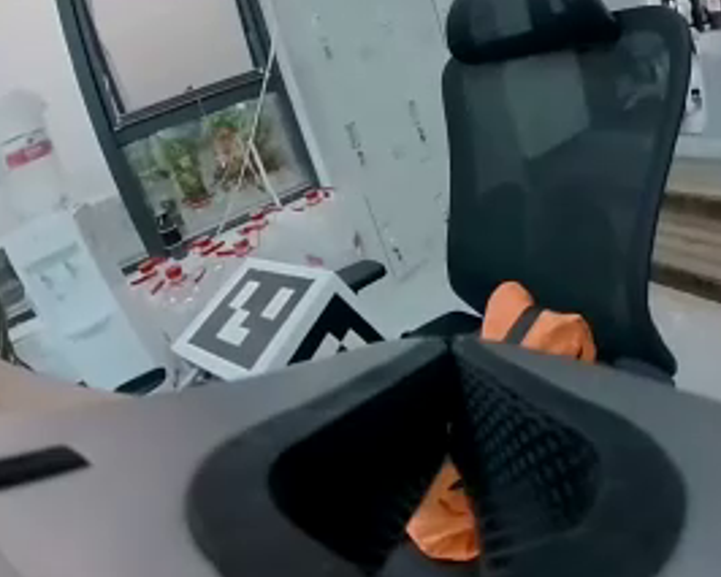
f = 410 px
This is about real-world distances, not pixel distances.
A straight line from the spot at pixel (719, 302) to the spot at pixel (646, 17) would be 1.072 meters long.
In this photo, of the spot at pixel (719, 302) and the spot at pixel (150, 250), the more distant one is the spot at pixel (150, 250).
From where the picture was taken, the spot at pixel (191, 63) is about 1.907 meters away.
